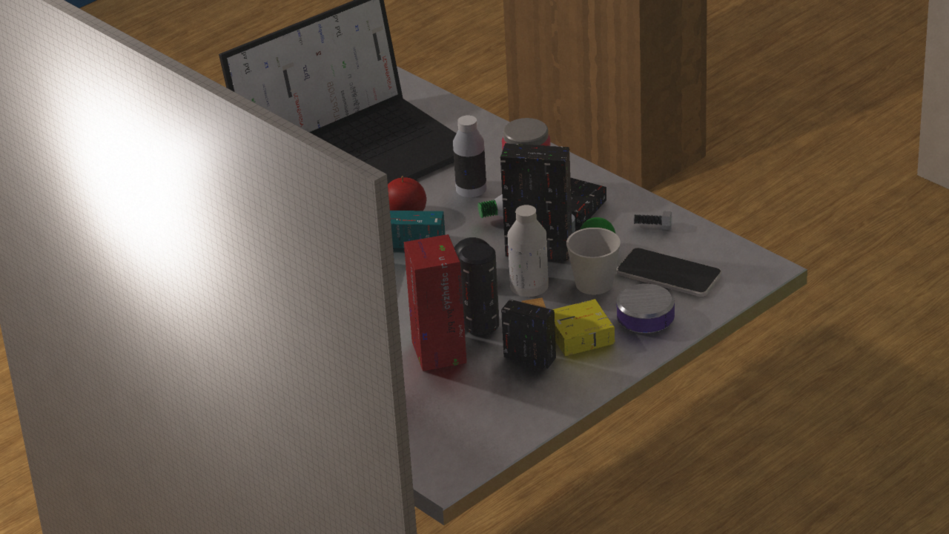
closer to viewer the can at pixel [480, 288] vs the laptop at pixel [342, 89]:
the can
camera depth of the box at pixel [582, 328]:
3.46 m
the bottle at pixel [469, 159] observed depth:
3.77 m
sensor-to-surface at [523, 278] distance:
3.56 m
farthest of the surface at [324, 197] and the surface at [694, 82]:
the surface at [694, 82]
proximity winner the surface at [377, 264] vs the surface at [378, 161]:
the surface at [377, 264]
